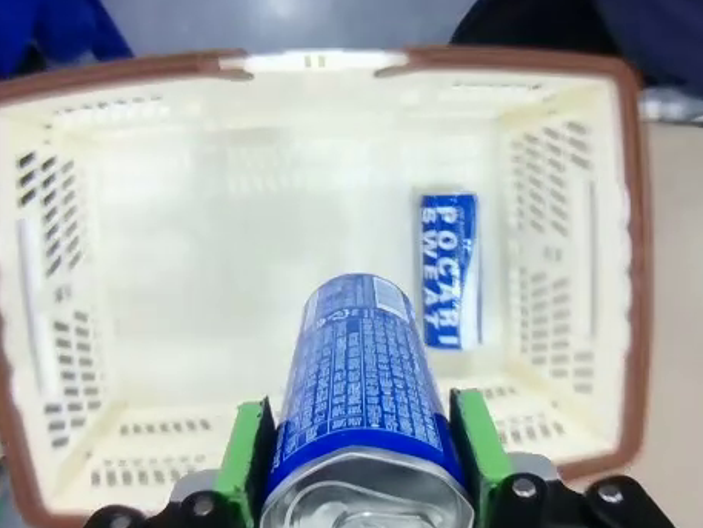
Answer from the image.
> Please report the distance between the lens and the basket located at x=54, y=287. Tell me briefly.
Roughly 34.6 cm from the viewpoint.
> Which is the more faraway one, point x=197, y=94 or point x=476, y=214? Tell me briefly.
Point x=476, y=214, I'd say.
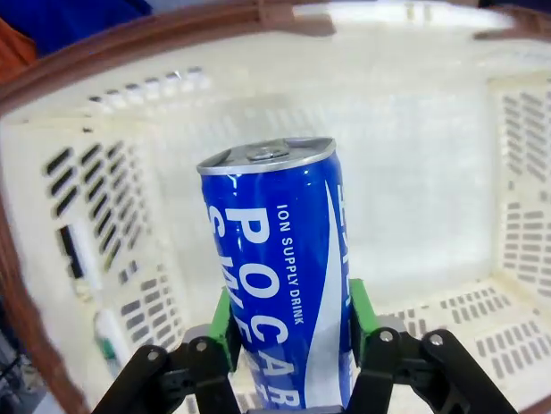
> Please report the distance between the lens and the blue can located at x=276, y=289. Tell me briefly.
Roughly 10.6 cm from the viewpoint.
> Which is the more faraway one, point x=425, y=373 or point x=492, y=280? Tell me briefly.
Point x=492, y=280, I'd say.
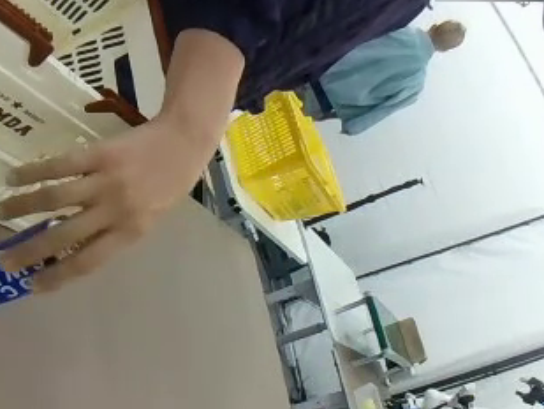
> Please report the distance between the lens and point x=446, y=221. Tell me briefly.
Roughly 468.6 cm from the viewpoint.
> Which is the more faraway one, point x=356, y=385 or point x=301, y=316? Tell me briefly.
Point x=301, y=316, I'd say.
